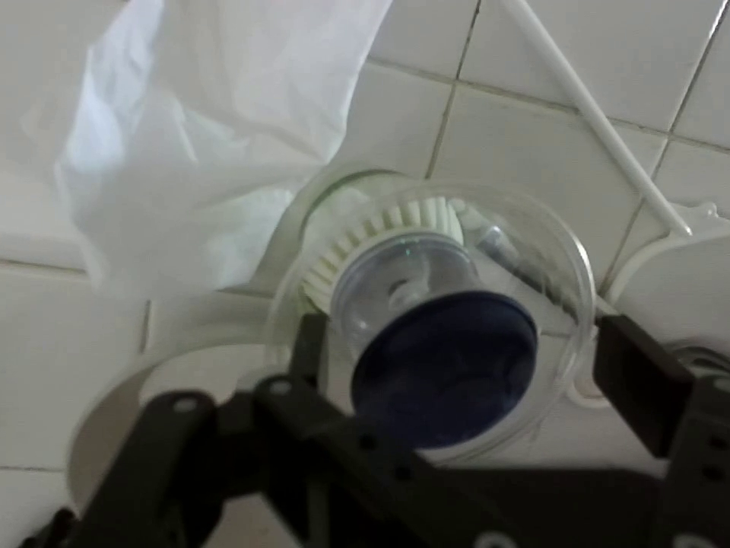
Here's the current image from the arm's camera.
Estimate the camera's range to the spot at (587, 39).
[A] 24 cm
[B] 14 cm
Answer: [A] 24 cm
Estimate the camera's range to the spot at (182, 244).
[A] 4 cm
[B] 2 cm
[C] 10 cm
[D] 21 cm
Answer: [D] 21 cm
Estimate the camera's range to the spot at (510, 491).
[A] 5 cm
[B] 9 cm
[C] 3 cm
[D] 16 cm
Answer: [B] 9 cm
